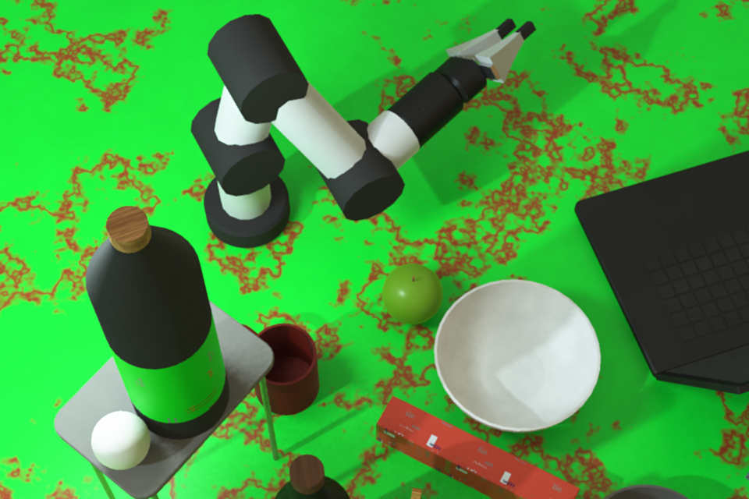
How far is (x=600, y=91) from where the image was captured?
170.7 centimetres

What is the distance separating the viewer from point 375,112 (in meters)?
1.690

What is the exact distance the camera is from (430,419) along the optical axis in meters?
1.440

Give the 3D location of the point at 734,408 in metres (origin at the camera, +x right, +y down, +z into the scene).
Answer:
(0.401, 0.178, 1.497)

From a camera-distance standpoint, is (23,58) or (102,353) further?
(23,58)

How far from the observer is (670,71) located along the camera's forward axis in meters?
1.722

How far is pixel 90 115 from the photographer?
1.688m

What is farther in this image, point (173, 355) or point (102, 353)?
point (102, 353)

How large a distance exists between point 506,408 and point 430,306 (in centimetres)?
14.2

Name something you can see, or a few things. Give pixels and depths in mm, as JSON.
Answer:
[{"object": "ball", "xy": [121, 440], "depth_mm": 1154}, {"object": "bottle", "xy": [158, 325], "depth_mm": 1006}]

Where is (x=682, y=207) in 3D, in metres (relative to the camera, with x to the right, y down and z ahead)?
(0.369, -0.051, 1.610)

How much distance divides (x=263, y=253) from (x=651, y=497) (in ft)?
1.728

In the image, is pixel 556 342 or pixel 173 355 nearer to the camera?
pixel 173 355

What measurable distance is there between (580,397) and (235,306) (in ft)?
1.340

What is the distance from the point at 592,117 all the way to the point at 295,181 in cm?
38.3

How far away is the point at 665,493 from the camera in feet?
4.613

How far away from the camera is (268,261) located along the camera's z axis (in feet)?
5.205

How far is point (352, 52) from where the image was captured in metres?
1.736
